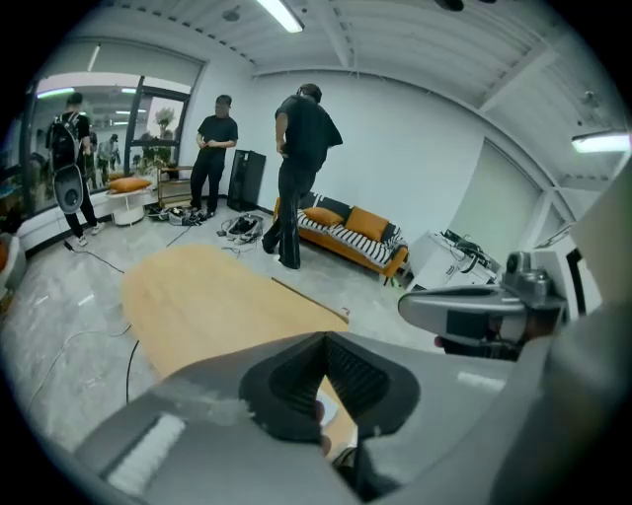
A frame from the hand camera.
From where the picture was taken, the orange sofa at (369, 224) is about 71.9 in away.
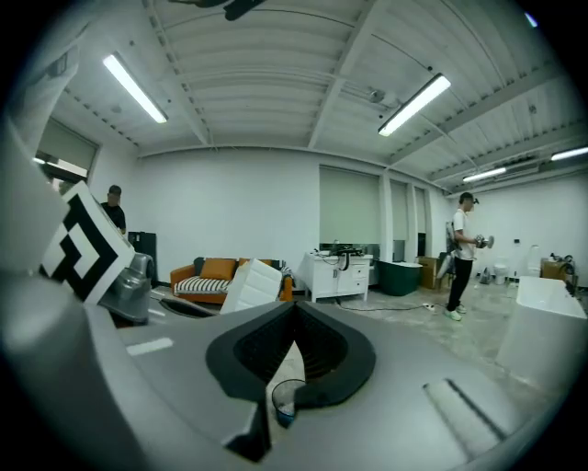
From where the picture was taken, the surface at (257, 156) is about 88.9 in away.
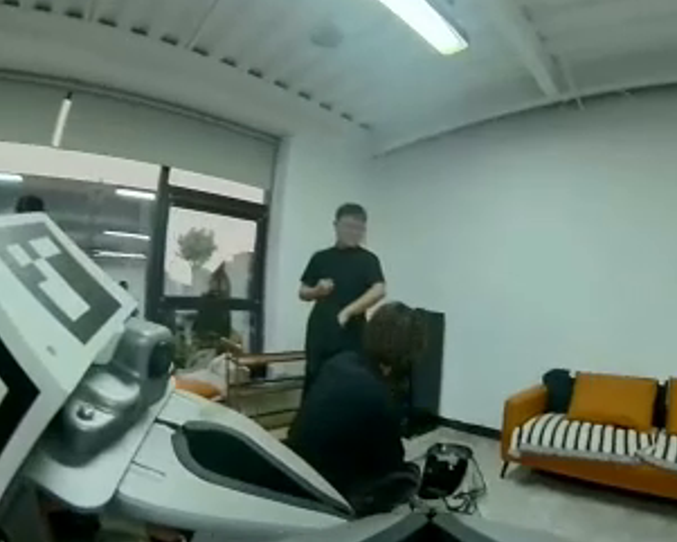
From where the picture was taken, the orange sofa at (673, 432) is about 41.5 in away.
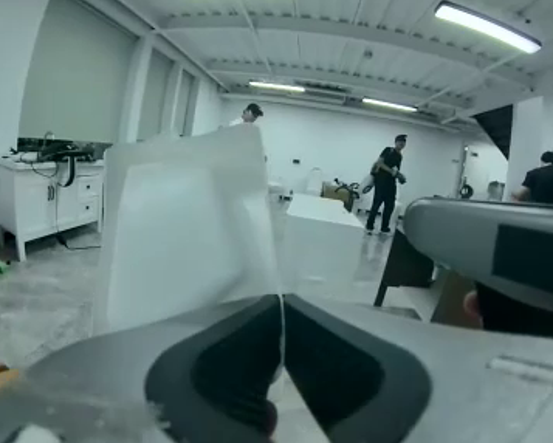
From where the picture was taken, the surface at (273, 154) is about 190.7 in away.
